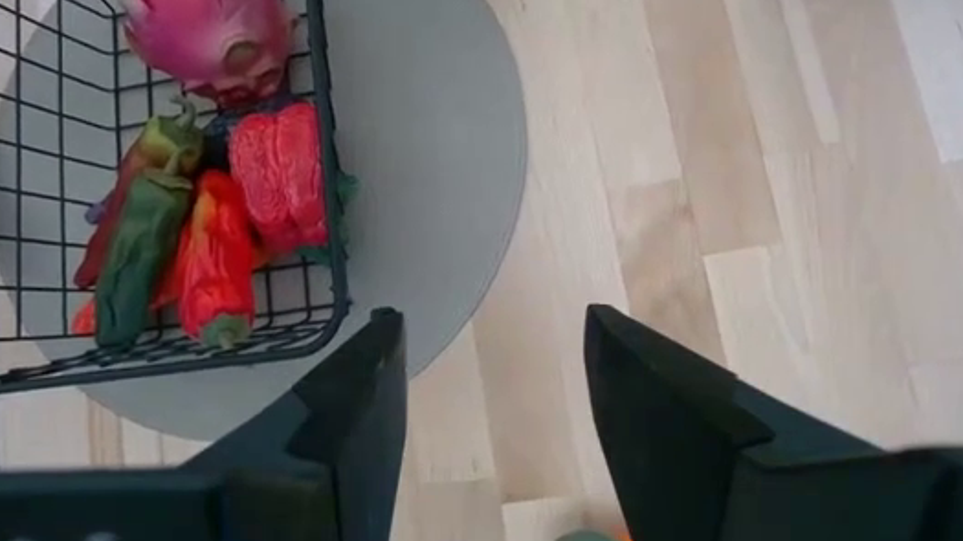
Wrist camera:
- Which border of the frame, right or left, lies furthest from the pink dragon fruit at (x=208, y=21)?
- Right
- On a centred gripper, which side is a bumper pad against the pink dragon fruit at (x=208, y=21) least needed, left or right?
- Right
